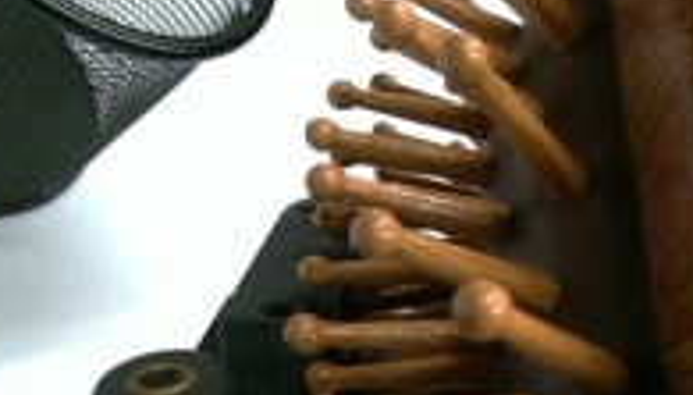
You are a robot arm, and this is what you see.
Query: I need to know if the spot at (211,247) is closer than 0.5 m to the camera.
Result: Yep
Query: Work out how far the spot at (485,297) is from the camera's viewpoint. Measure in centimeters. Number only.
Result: 7.1
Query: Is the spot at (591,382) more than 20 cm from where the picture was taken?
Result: Nope
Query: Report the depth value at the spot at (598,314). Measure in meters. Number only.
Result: 0.071
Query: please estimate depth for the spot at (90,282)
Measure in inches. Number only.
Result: 9.9
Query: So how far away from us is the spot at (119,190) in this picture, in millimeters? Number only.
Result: 271
